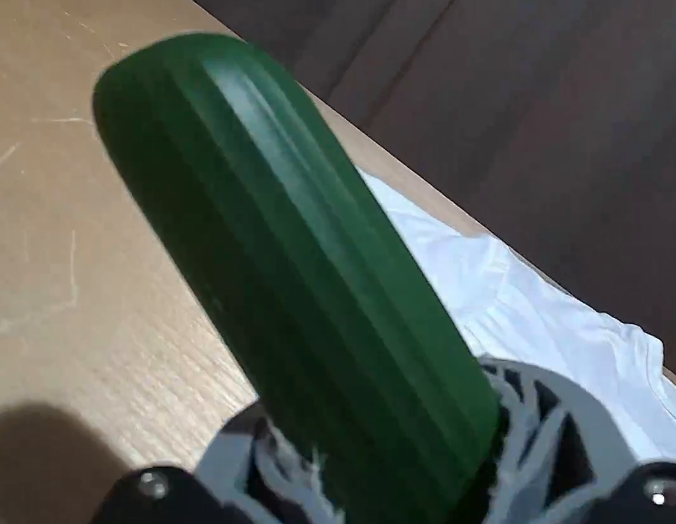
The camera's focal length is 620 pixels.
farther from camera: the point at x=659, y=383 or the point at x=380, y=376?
point at x=659, y=383

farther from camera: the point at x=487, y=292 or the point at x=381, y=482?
point at x=487, y=292

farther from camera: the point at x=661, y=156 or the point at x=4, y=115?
point at x=661, y=156

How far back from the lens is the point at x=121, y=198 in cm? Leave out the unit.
21.7

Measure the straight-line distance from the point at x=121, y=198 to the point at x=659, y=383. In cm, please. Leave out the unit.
34.2

